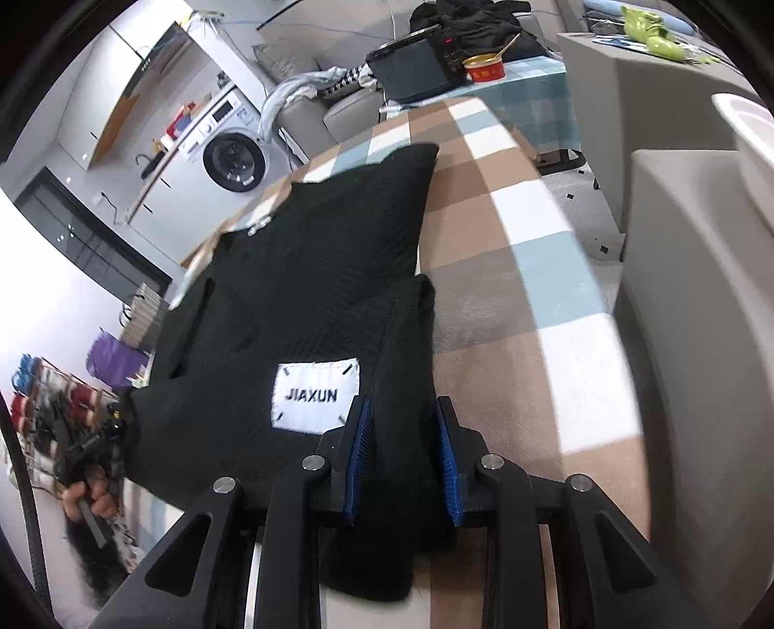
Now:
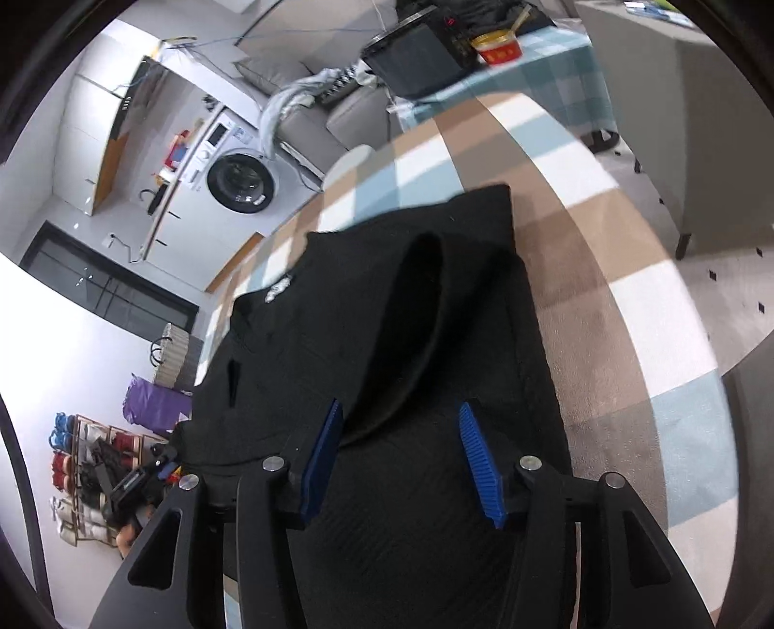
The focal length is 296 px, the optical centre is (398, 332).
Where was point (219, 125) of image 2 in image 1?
[226, 102]
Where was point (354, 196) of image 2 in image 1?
[334, 162]
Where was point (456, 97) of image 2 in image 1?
[434, 102]
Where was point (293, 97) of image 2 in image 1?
[299, 88]
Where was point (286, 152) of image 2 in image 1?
[281, 139]
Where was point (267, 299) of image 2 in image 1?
[249, 233]
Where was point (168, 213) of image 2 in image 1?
[160, 180]
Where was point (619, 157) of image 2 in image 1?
[582, 175]
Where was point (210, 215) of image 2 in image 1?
[199, 189]
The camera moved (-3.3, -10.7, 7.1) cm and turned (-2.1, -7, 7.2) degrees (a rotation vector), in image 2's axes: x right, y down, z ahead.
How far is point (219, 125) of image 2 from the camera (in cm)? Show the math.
In image 1: (226, 102)
Lens distortion: too large to triangulate
Depth ≈ 125.9 cm
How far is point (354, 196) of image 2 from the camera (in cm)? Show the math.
In image 1: (334, 162)
Lens distortion: too large to triangulate
Depth ≈ 35.2 cm
